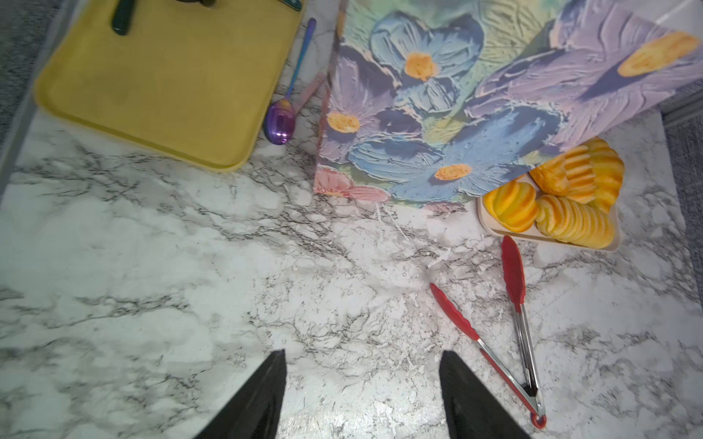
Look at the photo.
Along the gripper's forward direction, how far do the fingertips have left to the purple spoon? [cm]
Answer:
27.5 cm ahead.
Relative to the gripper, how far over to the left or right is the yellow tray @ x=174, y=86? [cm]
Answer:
22.8 cm to the left or so.
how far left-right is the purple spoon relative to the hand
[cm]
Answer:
Should be 10.2 cm to the left.
